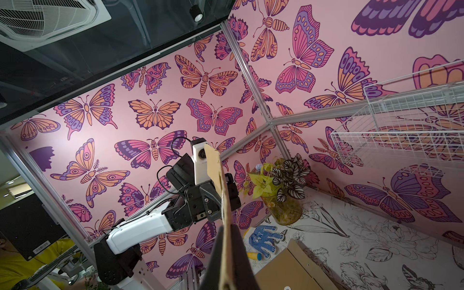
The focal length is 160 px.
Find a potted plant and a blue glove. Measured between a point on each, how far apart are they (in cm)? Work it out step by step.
Potted plant: at (279, 181), depth ≈ 65.7 cm
Blue glove: at (263, 235), depth ≈ 77.6 cm
Difference across the image ≈ 26.6 cm
Depth difference = 77.6 - 65.7 = 11.9 cm
Straight-line distance = sqrt(difference across the image^2 + depth difference^2) = sqrt(26.6^2 + 11.9^2) = 29.1 cm
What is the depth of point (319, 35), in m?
0.488
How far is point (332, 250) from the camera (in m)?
0.566
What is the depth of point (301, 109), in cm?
69.8
